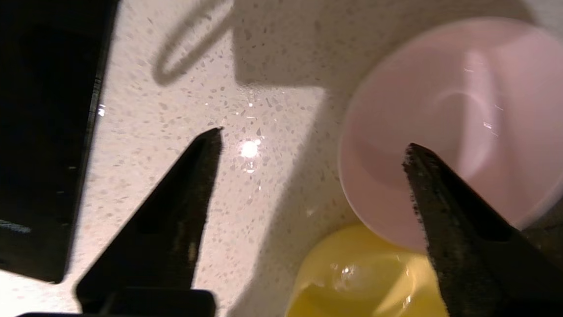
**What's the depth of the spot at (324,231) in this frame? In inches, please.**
roughly 9.6 in

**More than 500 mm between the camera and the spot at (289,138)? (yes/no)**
no

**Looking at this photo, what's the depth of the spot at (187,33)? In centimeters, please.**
roughly 19.0 cm

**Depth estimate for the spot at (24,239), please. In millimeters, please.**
roughly 241 mm

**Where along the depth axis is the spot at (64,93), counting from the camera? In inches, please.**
roughly 7.9 in

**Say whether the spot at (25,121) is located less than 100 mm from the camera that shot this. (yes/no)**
no

